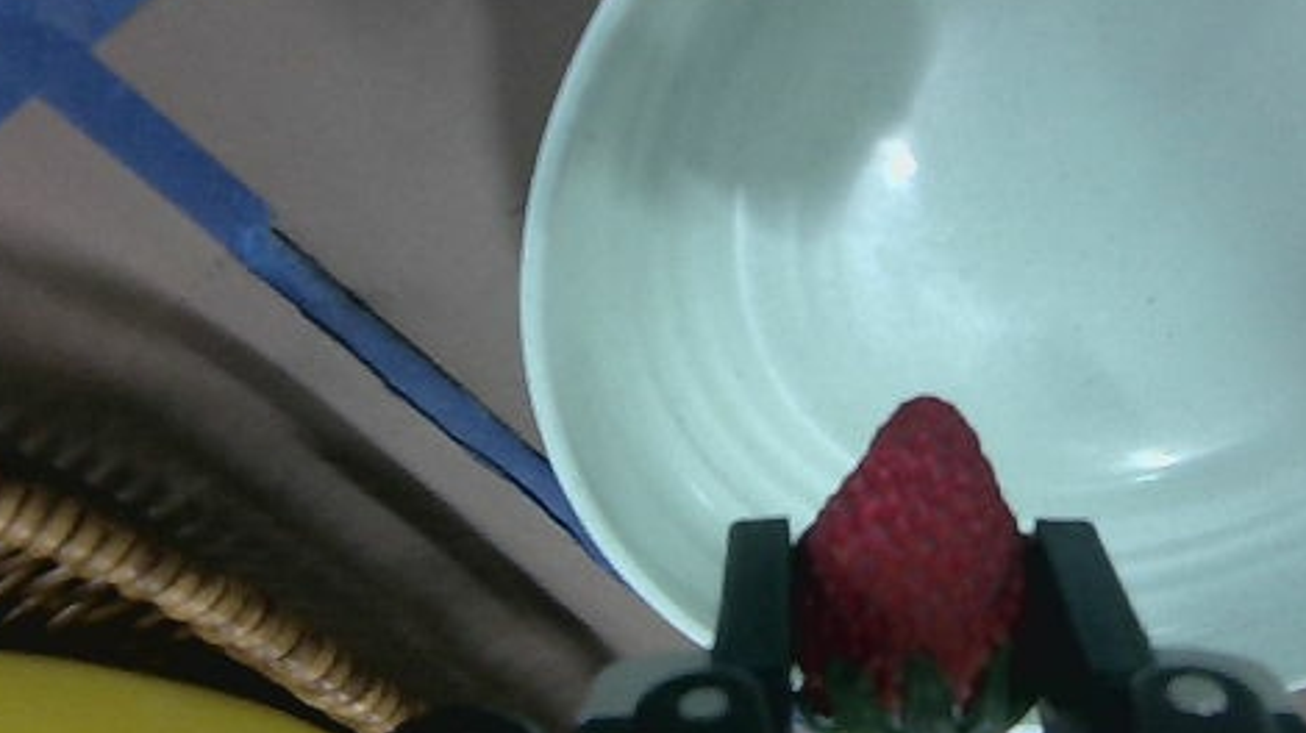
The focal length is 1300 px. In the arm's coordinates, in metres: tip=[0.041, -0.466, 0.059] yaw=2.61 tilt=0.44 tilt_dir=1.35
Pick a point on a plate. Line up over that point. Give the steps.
Plate: at (1151, 56)
Going straight down, the gripper lands at: (917, 583)
Error right in the picture ≈ 0.042 m
Error up in the picture ≈ 0.042 m
Picture right, in the arm's axes = (cos(yaw), sin(yaw)) = (cos(2.61), sin(2.61)) = (-0.862, 0.507)
Picture up, in the arm's axes = (-sin(yaw), cos(yaw)) = (-0.507, -0.862)
Move = error right * picture right + error up * picture up = 0.042 * (-0.862, 0.507) + 0.042 * (-0.507, -0.862) = (-0.057, -0.015) m
Target = tip + move = (0.041, -0.466) + (-0.057, -0.015) = (-0.016, -0.481) m
Distance to move = sqrt((-0.057)^2 + (-0.015)^2) = 0.059 m
Lined up to begin with (within 0.02 m)? 0.059 >= 0.02, so no
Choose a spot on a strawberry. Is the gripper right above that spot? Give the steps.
Strawberry: at (910, 562)
Going straight down, the gripper lands at: (917, 583)
Error right in the picture ≈ -0.003 m
Error up in the picture ≈ 0.019 m
Picture right, in the arm's axes = (cos(yaw), sin(yaw)) = (cos(2.61), sin(2.61)) = (-0.862, 0.507)
Picture up, in the arm's axes = (-sin(yaw), cos(yaw)) = (-0.507, -0.862)
Move = error right * picture right + error up * picture up = -0.003 * (-0.862, 0.507) + 0.019 * (-0.507, -0.862) = (-0.007, -0.018) m
Target = tip + move = (0.041, -0.466) + (-0.007, -0.018) = (0.034, -0.484) m
Distance to move = sqrt((-0.007)^2 + (-0.018)^2) = 0.019 m
Lined up (within 0.02 m)? 0.019 < 0.02, so yes
